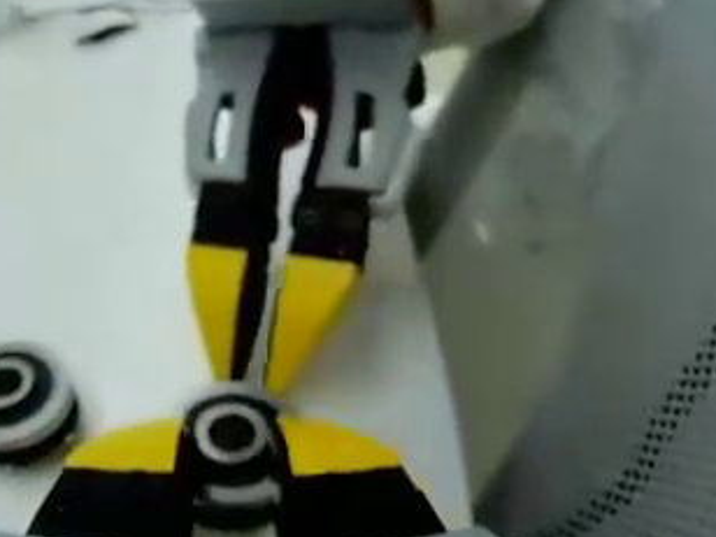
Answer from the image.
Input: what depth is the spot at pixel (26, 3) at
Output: Roughly 79.8 cm
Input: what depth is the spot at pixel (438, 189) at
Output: Roughly 29.9 cm
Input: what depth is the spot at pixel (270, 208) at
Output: Roughly 16.2 cm
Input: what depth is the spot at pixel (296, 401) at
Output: Roughly 16.2 cm
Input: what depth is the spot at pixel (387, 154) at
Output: Roughly 14.7 cm
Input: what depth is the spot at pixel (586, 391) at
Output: Roughly 18.4 cm
